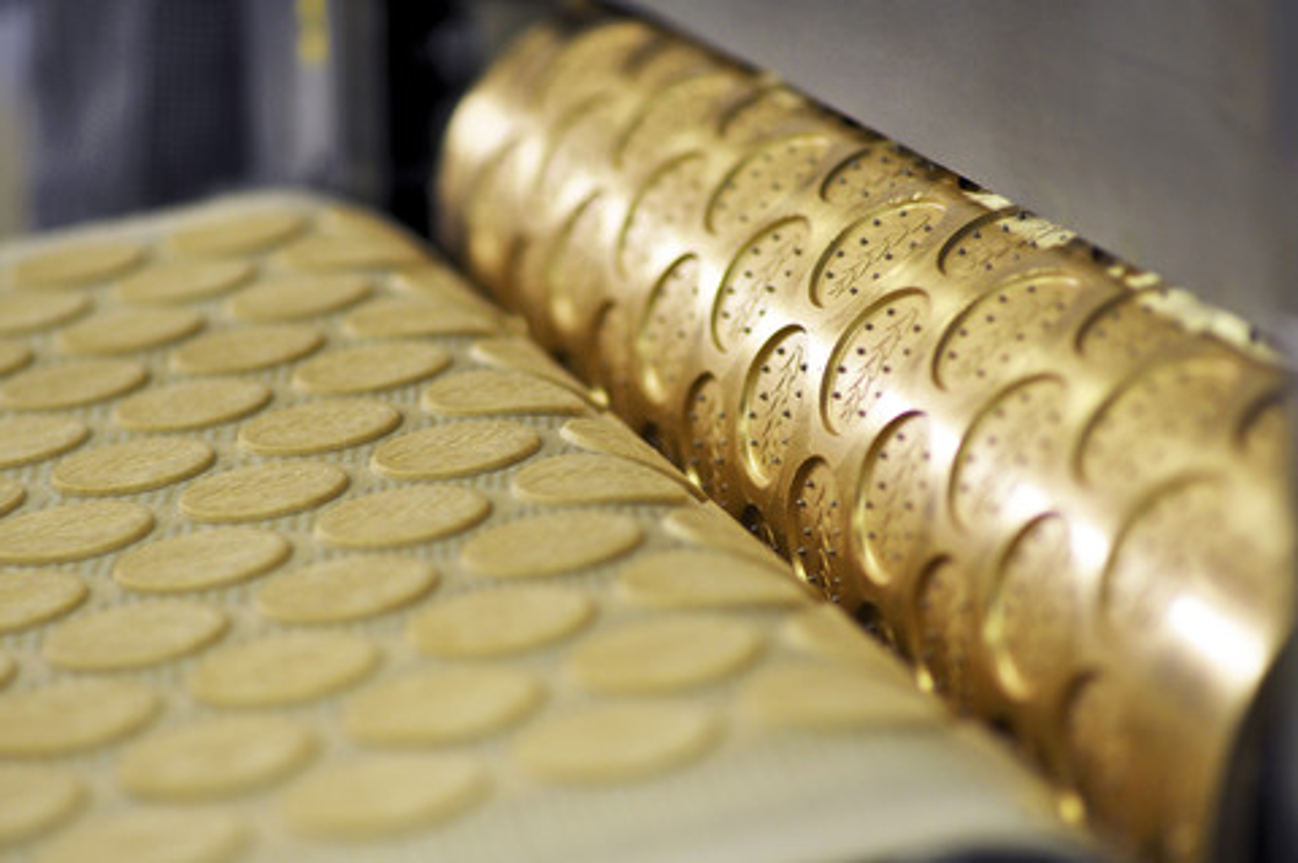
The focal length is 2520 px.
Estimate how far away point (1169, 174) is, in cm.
85.7
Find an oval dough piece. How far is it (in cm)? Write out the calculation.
Pixel: (382, 796)
Edge pixels: (282, 810), (485, 780)
Size in pixels = sqrt((485 - 282)^2 + (810 - 780)^2) = 205 px
True size ≈ 6.4 cm
Depth = focal length * true size / size in pixels = 2520 * 6.4 / 205 = 78.7 cm
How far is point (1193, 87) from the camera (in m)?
0.838
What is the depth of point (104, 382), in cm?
107.7
